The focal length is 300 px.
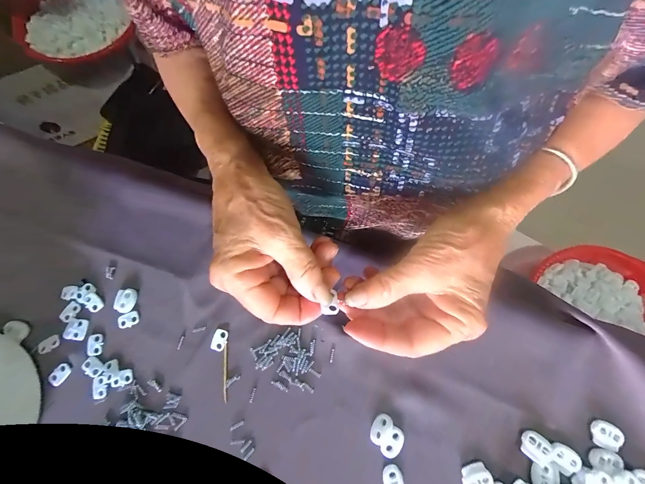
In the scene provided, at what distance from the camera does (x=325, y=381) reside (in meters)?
0.260

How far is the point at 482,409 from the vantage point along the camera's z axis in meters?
0.246

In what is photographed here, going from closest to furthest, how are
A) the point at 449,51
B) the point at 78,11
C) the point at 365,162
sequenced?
the point at 449,51 → the point at 365,162 → the point at 78,11

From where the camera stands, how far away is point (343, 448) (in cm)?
24.8

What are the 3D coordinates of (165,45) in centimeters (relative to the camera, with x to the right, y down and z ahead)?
(-12.6, -15.7, 24.2)

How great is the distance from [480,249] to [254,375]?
0.207m

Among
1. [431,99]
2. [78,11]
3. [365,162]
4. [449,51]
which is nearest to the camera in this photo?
[449,51]

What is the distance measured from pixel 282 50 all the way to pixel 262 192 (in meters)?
0.079

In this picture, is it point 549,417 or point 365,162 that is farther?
point 549,417

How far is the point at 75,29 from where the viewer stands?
622 mm

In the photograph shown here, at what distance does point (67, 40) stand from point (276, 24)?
0.731 meters

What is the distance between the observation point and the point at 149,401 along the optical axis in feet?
0.853

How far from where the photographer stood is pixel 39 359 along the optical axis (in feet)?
0.876

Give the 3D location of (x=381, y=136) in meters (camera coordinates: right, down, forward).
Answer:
(0.039, -0.069, 0.199)

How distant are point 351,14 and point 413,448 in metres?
0.298

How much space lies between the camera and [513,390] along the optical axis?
251 mm

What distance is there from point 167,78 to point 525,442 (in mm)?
430

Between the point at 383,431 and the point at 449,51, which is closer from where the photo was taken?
the point at 449,51

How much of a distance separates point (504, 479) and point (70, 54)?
927 mm

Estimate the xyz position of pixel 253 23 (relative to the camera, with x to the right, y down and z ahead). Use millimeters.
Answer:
(-36, -114, 158)

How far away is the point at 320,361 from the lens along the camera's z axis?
0.264 metres

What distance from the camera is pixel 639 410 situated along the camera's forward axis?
0.787ft

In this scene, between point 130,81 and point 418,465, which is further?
point 130,81
